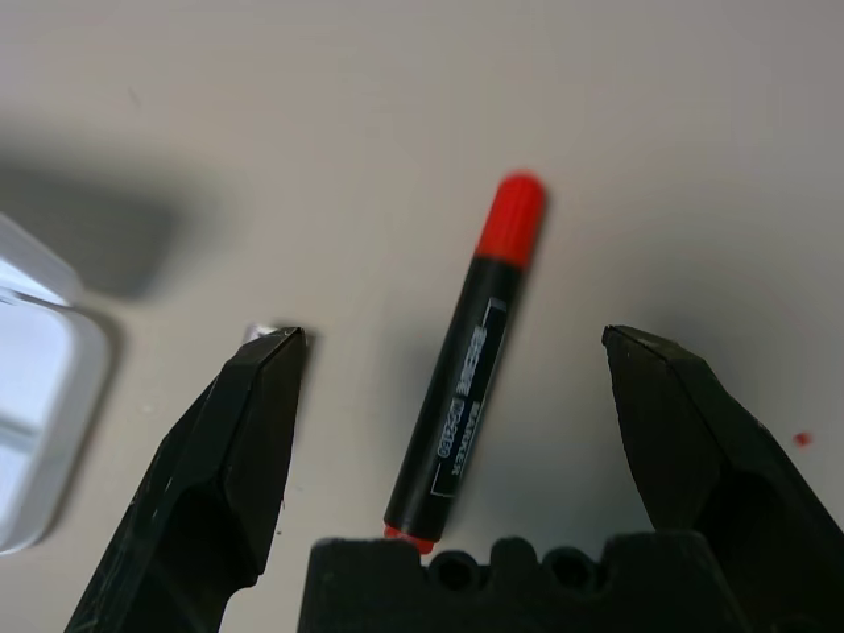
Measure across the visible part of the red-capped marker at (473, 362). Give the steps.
Actual size: about 1.8 cm
Endpoints: (440, 351), (494, 369)
Size in pixels = sqrt((494 - 440)^2 + (369 - 351)^2) = 57 px
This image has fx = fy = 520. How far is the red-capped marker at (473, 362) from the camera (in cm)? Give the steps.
Distance = focal length * actual size / size in pixels = 520 * 1.8 / 57 = 16.4 cm
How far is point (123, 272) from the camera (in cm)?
19.9
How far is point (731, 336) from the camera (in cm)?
16.5
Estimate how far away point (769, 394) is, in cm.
16.0
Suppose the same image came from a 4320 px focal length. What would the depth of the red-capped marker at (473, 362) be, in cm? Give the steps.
Distance = focal length * actual size / size in pixels = 4320 * 1.8 / 57 = 136.4 cm
